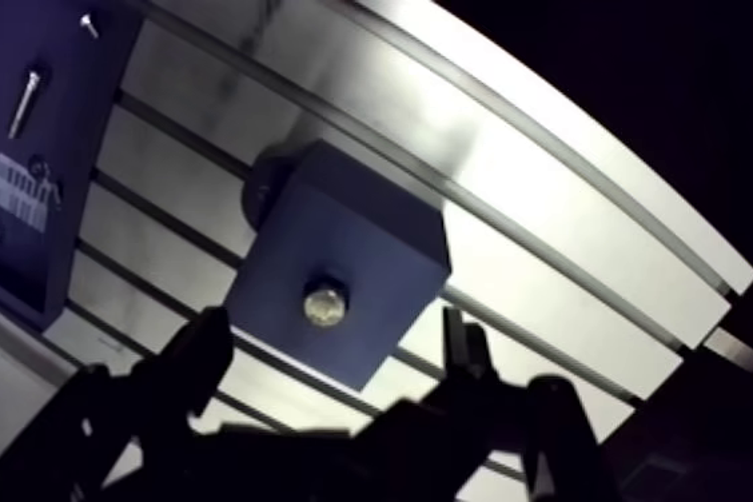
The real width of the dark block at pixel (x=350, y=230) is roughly 2.9in.
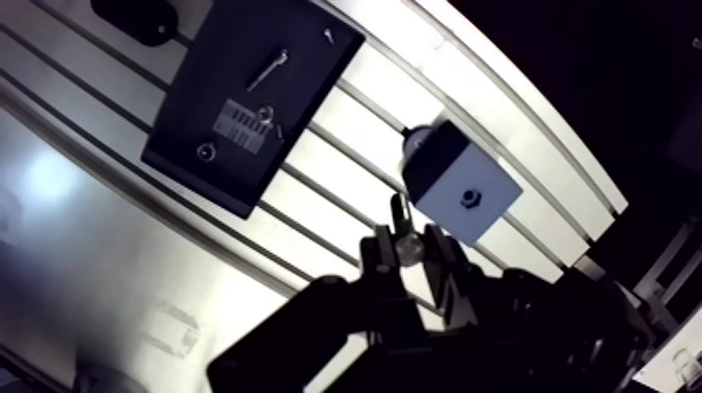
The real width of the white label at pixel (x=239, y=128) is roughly 1.3in.
